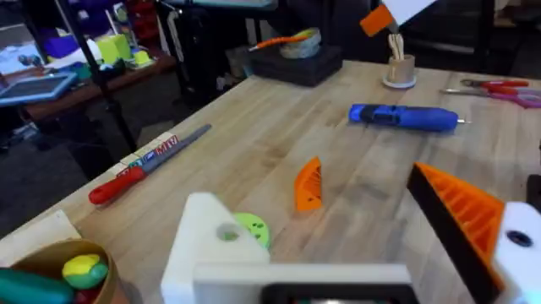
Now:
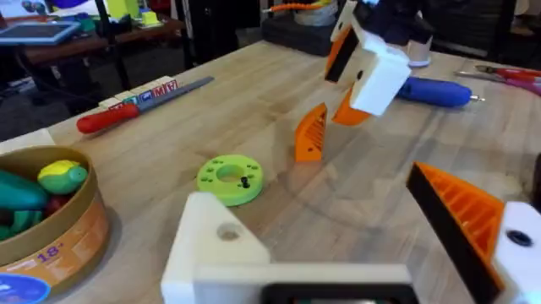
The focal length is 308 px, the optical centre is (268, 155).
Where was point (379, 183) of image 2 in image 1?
[380, 227]
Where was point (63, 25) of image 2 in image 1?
[60, 77]
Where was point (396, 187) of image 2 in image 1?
[396, 228]
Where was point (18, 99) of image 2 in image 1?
[24, 146]
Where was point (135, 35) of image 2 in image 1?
[130, 77]
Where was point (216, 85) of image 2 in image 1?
[215, 133]
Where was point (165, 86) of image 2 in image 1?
[166, 143]
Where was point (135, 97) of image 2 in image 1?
[140, 159]
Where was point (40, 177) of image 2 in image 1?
[65, 274]
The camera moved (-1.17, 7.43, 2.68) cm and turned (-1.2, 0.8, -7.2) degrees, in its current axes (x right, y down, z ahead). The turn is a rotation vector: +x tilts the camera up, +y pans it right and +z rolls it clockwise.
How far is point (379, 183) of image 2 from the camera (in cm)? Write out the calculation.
In image 1: (380, 227)
Lens distortion: small
Without the rotation = (380, 227) rotated by (1.2, -0.8, 7.2) degrees = (365, 233)
Shift in y = 233 − 183 = 50 px
Pixels from centre = 233 − 155 = 78 px
Depth = (focal length × move down − pixels from centre × move ahead) / shift = (308 × 7.43 − 78 × 2.68) / 50 = (2288.44 − 209.04) / 50 = 2079.4 / 50 = 41.6 cm
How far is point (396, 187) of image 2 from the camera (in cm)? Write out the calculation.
In image 1: (396, 228)
Lens distortion: small
Without the rotation = (396, 228) rotated by (1.2, -0.8, 7.2) degrees = (381, 236)
Shift in y = 236 − 187 = 49 px
Pixels from centre = 236 − 155 = 81 px
Depth = (focal length × move down − pixels from centre × move ahead) / shift = (308 × 7.43 − 81 × 2.68) / 49 = (2288.44 − 217.08) / 49 = 2071.36 / 49 = 42.3 cm
